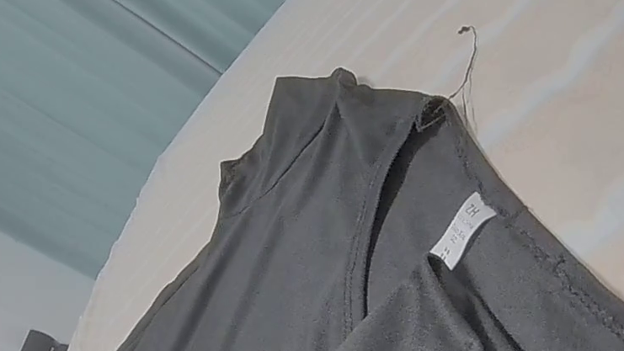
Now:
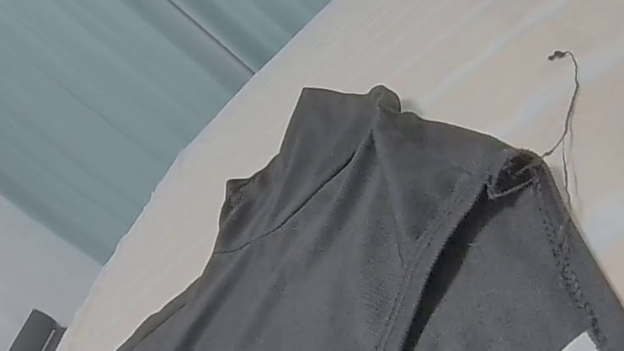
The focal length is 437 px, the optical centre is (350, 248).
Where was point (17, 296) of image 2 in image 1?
[13, 318]
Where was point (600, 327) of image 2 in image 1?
[484, 189]
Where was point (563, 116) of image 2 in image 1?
[465, 71]
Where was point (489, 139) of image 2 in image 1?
[417, 94]
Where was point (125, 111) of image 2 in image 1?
[100, 124]
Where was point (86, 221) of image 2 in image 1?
[71, 238]
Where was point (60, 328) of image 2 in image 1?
[59, 345]
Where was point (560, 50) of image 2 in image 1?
[466, 25]
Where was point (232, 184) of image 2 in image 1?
[225, 166]
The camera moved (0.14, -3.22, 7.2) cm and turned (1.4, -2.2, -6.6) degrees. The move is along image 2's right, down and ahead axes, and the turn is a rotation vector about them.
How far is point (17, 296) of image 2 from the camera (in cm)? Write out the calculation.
Same point in image 1: (13, 318)
Lens distortion: too large to triangulate
Estimated depth ≈ 204.1 cm
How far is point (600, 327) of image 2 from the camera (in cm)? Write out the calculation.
Same point in image 1: (484, 189)
Lens distortion: too large to triangulate
Estimated depth ≈ 9.8 cm
